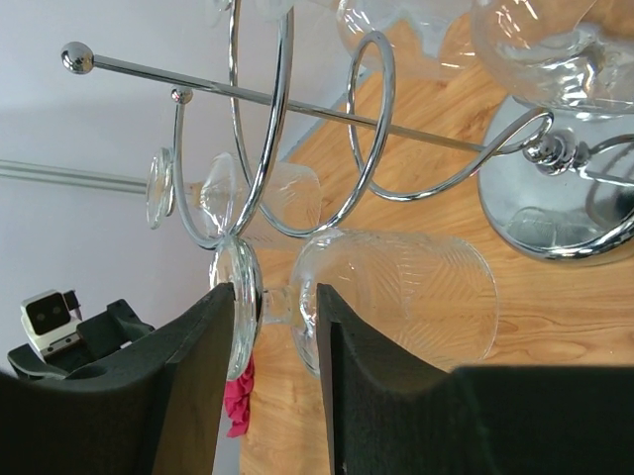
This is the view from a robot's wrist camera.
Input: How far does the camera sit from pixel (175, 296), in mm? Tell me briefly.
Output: I'd say 998 millimeters.
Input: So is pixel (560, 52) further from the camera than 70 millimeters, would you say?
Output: Yes
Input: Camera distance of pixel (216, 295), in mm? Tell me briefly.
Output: Roughly 123 millimeters from the viewpoint.
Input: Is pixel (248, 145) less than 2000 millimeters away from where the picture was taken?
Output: Yes
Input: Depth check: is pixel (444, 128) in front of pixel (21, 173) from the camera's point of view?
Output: Yes
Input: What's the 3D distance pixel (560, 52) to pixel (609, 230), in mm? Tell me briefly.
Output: approx 131 millimeters
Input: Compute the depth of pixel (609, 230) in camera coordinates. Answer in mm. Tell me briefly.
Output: Pixel (609, 230) sits about 254 millimeters away.
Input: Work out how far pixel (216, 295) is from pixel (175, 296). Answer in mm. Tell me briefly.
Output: Approximately 936 millimeters.
